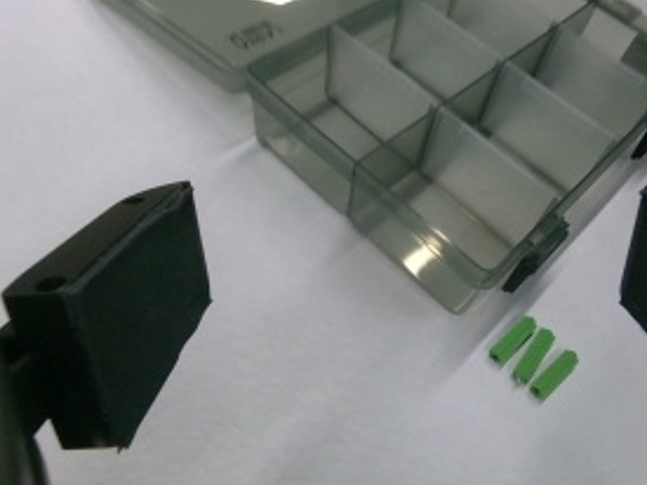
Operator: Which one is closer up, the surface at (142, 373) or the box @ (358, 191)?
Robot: The surface at (142, 373)
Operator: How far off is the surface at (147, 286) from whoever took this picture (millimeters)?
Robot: 86 mm
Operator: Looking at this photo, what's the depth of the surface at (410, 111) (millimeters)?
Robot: 223 mm
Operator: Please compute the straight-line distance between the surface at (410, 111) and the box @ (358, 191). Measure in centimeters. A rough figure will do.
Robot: 5 cm
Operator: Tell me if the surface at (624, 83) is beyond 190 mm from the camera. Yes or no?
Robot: Yes
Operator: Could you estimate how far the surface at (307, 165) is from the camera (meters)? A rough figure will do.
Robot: 0.23 m
